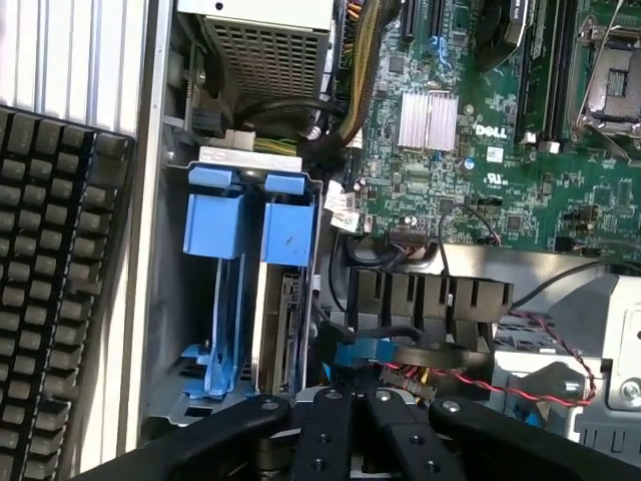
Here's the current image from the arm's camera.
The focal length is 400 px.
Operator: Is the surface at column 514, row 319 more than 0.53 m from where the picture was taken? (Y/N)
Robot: N
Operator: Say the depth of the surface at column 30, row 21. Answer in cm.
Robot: 31.4 cm
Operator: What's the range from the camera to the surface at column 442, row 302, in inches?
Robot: 9.7 in
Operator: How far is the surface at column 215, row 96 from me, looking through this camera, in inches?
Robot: 8.0 in
